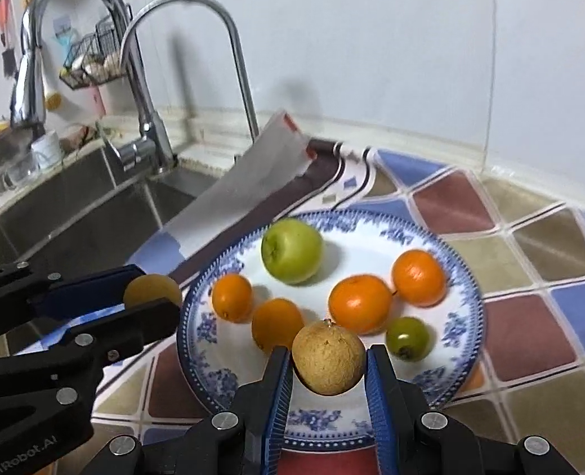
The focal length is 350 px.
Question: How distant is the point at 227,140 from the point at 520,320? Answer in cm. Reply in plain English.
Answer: Going straight from the point at 520,320 to the point at 227,140 covers 48.1 cm.

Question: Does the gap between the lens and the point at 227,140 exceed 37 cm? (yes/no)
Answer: yes

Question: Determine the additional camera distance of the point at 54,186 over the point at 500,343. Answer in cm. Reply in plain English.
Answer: Measured from the camera, the point at 54,186 sits behind the point at 500,343 by 54.3 cm.

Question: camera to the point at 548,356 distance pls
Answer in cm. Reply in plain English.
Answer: The camera is separated from the point at 548,356 by 17.6 cm.

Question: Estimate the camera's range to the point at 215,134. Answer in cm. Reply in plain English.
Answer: The picture puts the point at 215,134 at a depth of 56.1 cm.

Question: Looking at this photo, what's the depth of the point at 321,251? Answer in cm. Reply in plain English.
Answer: The camera's distance to the point at 321,251 comes out to 25.9 cm.

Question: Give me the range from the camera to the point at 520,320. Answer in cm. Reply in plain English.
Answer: Measured from the camera, the point at 520,320 is 20.5 cm away.

